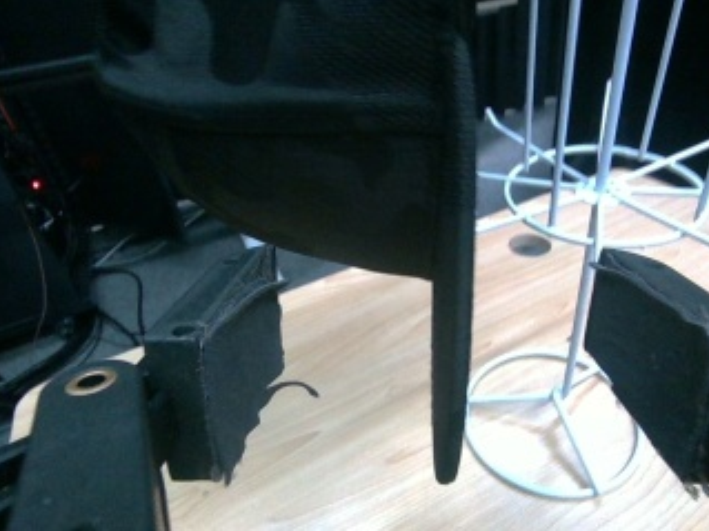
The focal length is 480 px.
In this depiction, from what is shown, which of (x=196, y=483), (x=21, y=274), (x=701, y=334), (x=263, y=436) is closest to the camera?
(x=701, y=334)

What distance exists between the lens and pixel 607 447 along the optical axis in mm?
337

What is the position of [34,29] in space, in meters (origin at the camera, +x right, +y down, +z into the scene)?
(-0.840, -0.622, 1.319)

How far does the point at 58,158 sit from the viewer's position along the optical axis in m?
1.782

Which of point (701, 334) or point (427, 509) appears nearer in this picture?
point (701, 334)

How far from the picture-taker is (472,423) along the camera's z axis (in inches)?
14.59

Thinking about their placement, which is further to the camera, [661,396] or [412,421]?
[412,421]

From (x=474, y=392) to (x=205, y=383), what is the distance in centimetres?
35.6

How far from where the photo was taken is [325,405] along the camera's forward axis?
0.407 meters

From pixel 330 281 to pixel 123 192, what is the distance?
149.5cm

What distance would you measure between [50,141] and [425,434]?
6.113 ft

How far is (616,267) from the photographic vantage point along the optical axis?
9.1 centimetres

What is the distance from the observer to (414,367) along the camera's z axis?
0.426 meters

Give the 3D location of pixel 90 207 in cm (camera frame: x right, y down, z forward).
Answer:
(-99.8, -22.0, 189.1)

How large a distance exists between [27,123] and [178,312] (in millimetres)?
1930

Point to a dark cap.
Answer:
[365,143]

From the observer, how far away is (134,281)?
1617mm

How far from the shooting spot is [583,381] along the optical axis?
0.387 metres
